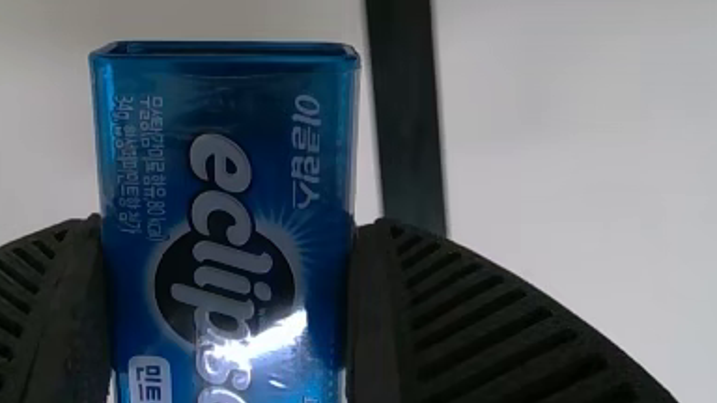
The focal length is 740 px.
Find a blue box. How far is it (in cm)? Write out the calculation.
Location: (226, 138)
Edge pixels: (106, 274), (345, 277)
Apparent span = √((345 − 106)² + (277 − 274)²) = 239 px
Actual span ≈ 3.6 cm
Distance = focal length × actual span ÷ apparent span = 740 × 3.6 ÷ 239 = 11.1 cm
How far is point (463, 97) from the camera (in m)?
0.200
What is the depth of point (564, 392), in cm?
7.9
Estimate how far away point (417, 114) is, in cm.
20.2
